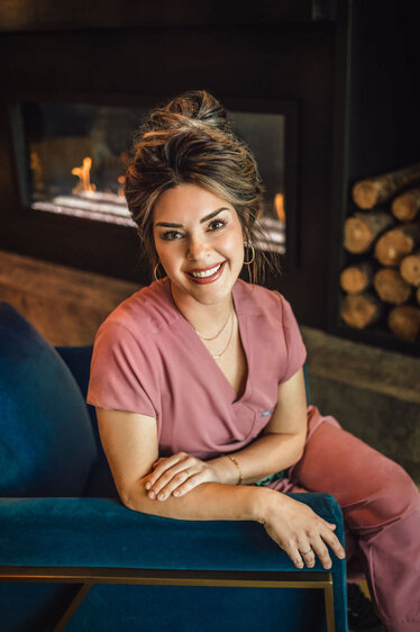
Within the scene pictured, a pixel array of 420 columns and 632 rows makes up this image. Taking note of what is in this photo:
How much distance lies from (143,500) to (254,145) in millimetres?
1695

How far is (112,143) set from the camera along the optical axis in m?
2.88

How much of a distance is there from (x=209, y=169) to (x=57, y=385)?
581mm

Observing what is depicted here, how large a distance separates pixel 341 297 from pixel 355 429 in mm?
434

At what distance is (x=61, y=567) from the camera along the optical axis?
3.42 feet

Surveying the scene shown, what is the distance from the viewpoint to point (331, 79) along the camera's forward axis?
77.0 inches

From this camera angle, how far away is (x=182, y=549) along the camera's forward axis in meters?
1.00

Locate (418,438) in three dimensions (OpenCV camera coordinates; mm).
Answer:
(612, 358, 1916)

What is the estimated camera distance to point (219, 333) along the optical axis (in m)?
1.23

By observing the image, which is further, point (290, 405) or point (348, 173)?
point (348, 173)

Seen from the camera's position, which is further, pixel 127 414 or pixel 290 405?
pixel 290 405

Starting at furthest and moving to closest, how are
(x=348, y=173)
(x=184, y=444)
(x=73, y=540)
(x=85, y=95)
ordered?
1. (x=85, y=95)
2. (x=348, y=173)
3. (x=184, y=444)
4. (x=73, y=540)

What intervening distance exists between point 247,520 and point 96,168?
90.6 inches

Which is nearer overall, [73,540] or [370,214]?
[73,540]

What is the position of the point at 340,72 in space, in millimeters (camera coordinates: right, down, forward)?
(373, -694, 1874)

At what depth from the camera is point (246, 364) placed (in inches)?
49.0

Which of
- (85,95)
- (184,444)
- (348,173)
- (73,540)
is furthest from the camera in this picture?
(85,95)

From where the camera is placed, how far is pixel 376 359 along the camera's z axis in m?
2.08

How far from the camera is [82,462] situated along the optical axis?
1371 millimetres

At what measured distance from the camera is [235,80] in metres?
2.17

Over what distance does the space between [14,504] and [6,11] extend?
7.12 ft

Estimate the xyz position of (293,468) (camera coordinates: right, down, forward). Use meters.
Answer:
(0.17, 0.31, 1.34)

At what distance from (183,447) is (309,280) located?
1184mm
